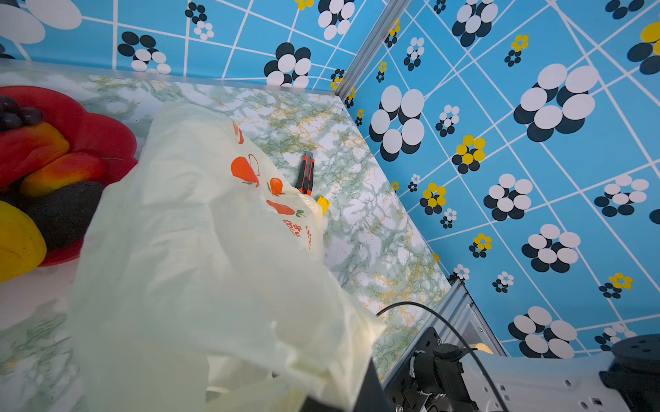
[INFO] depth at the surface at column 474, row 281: 68.8 centimeters
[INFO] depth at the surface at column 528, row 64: 51.5 centimeters
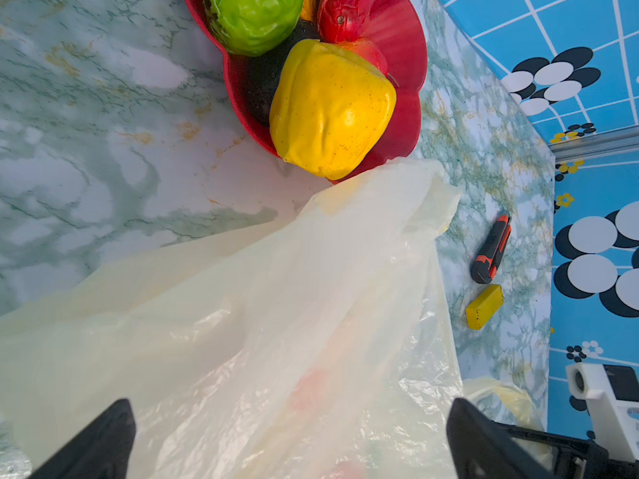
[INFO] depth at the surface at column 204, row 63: 22.9 centimeters
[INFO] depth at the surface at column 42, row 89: 16.5 centimeters
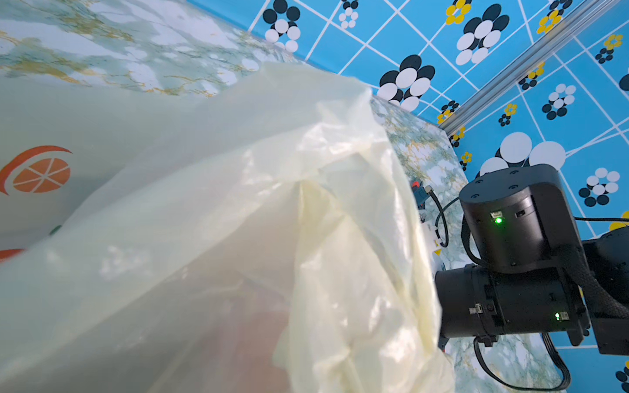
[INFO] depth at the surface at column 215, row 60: 42.6 centimeters
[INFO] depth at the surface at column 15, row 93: 27.8 centimeters
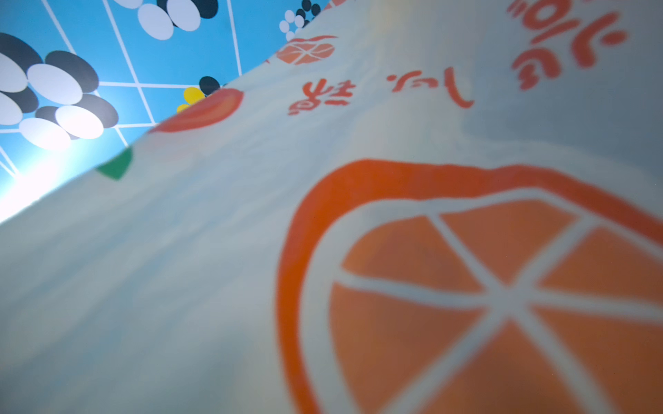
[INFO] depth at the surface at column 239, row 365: 7.5 centimeters
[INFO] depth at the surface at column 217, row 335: 8.2 centimeters
